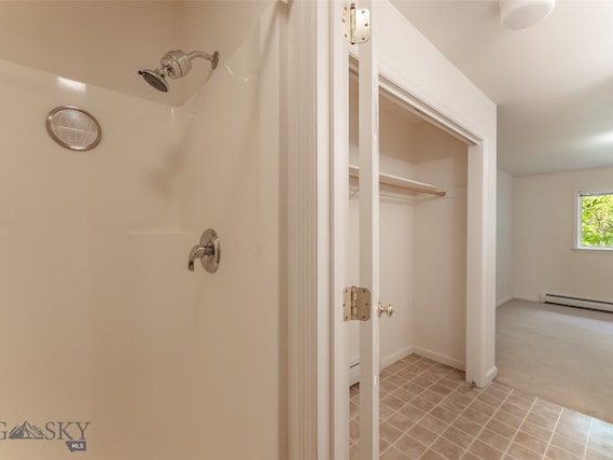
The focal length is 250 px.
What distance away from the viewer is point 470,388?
202 cm

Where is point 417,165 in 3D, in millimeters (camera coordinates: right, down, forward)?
(1174, -685, 2672)

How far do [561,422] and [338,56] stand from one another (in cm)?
254

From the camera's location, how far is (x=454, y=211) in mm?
2383

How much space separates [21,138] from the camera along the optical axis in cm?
108

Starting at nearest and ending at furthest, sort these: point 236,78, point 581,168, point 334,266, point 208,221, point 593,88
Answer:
1. point 334,266
2. point 236,78
3. point 208,221
4. point 593,88
5. point 581,168

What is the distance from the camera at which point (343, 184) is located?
0.66m

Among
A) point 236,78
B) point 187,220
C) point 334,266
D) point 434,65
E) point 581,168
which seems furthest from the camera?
point 581,168

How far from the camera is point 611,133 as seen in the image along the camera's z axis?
2.78 metres

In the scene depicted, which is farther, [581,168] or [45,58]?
[581,168]

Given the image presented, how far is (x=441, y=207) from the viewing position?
2.46 m

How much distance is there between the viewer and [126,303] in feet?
4.27

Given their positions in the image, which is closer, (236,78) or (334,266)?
(334,266)

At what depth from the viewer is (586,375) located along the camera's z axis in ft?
7.24

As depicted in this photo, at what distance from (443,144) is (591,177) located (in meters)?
3.78

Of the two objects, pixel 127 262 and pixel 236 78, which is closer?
pixel 236 78

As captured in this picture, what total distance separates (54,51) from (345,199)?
60.3 inches

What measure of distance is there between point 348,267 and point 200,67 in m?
1.11

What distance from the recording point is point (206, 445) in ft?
3.30

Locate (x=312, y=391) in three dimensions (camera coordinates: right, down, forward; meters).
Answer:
(0.02, 0.40, 0.62)

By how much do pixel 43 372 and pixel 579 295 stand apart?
261 inches

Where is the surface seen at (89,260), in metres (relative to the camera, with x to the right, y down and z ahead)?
(-1.07, 0.15, 1.23)

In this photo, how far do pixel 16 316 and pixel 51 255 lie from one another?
10.8 inches
